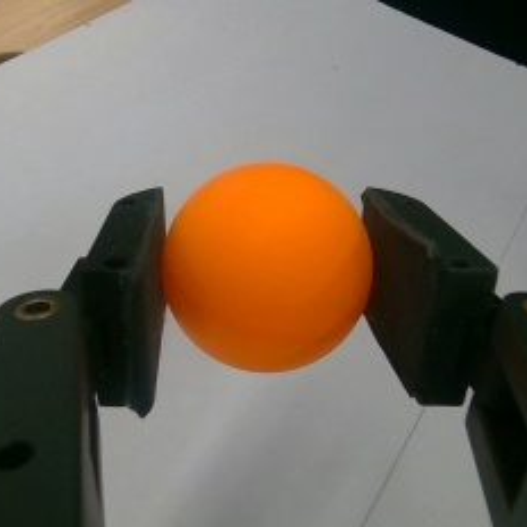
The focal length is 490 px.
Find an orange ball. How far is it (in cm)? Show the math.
Position in the image: (266, 260)
Opposite edges: (266, 164), (266, 371)
Span in pixels = 371 − 164 = 207 px
Physical span ≈ 4.4 cm
Depth = focal length × physical span ÷ span in pixels = 490 × 4.4 ÷ 207 = 10.4 cm
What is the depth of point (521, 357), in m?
0.069
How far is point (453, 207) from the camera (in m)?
0.270
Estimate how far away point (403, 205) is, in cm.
10.5
